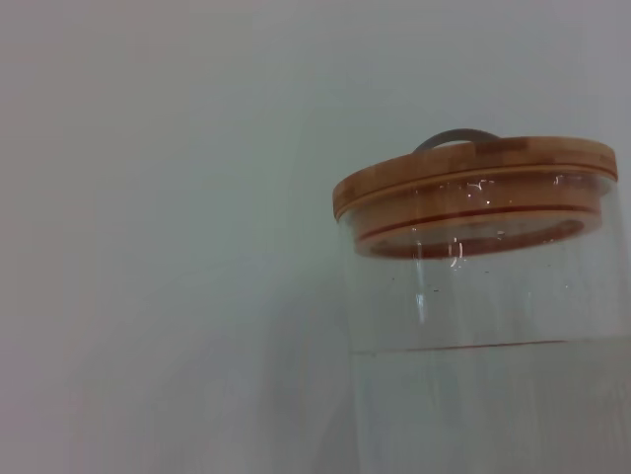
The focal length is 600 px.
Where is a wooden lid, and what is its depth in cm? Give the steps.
Position in the image: (518, 153)
Edges: (335, 190), (612, 151)
Size in the image = sqrt((612 - 335)^2 + (190 - 151)^2) = 280 px
True size: about 13.5 cm
Distance from the camera = focal length * true size / size in the image = 600 * 13.5 / 280 = 28.9 cm
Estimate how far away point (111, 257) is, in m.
0.42
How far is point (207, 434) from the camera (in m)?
0.40
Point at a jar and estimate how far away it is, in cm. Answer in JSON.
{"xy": [485, 252], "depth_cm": 30.3}
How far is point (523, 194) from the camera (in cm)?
26.9
